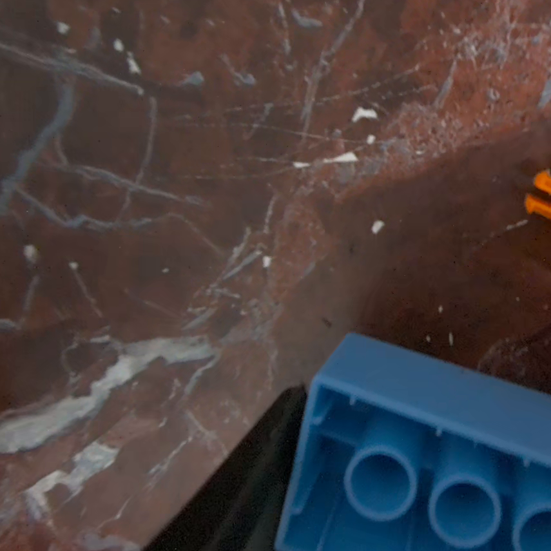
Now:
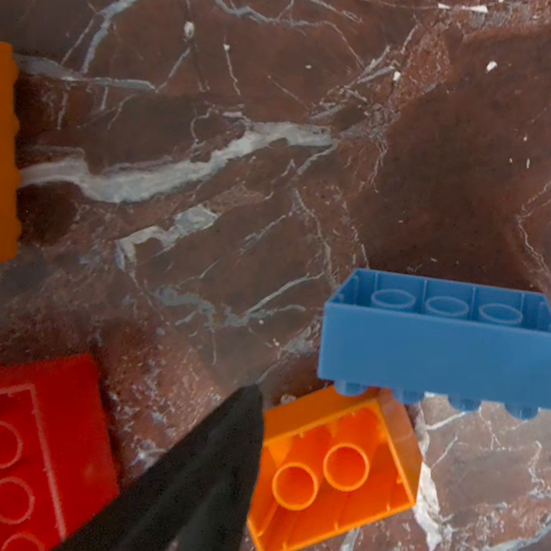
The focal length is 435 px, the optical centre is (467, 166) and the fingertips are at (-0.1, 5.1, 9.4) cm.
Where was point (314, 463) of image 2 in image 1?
out of view
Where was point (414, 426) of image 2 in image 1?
out of view
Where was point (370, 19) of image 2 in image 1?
[219, 200]
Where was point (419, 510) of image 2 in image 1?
out of view
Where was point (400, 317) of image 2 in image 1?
out of view
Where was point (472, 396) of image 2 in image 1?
out of view
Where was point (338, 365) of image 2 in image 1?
out of view
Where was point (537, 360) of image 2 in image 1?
out of view
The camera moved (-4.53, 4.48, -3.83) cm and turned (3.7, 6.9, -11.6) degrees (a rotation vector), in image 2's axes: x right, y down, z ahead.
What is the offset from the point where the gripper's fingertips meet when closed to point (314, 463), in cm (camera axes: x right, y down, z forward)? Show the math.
Match in image 1: out of view, so can't triangulate
Depth by eye ~ 12.7 cm
Right of the camera ~ -4.5 cm
Down from the camera ~ 8.1 cm
From the fingertips = (right, down, depth) - fingertips = (-4.5, 8.1, 12.7) - (-0.1, 5.1, 9.4) = (-4.4, 3.0, 3.3) cm
Would the fingertips close on that exact spot? no
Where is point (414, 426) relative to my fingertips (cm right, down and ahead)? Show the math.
Match in image 1: out of view, so can't triangulate
Depth by eye ~ 14.7 cm
Right of the camera ~ -1.8 cm
Down from the camera ~ 8.2 cm
From the fingertips = (right, down, depth) - fingertips = (-1.8, 8.2, 14.7) - (-0.1, 5.1, 9.4) = (-1.7, 3.1, 5.3) cm
Would the fingertips close on that exact spot? no
